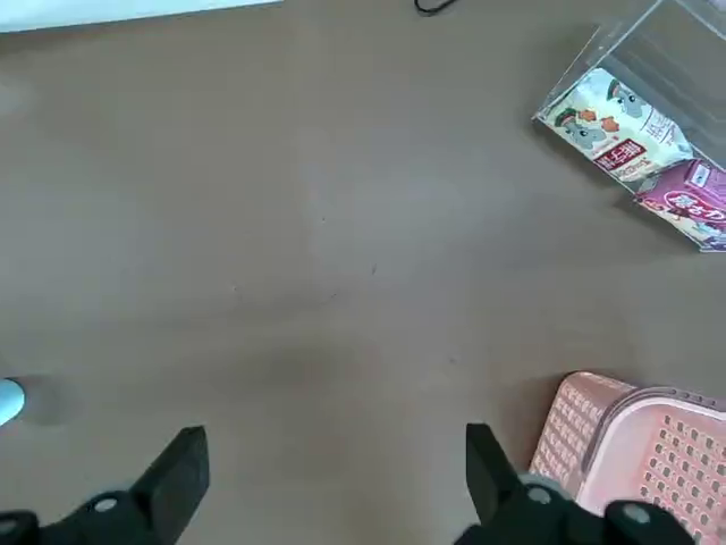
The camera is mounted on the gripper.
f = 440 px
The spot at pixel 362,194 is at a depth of 621 millimetres.
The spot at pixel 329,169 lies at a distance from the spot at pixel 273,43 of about 190 millimetres.
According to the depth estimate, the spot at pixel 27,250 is 624 millimetres from the camera.
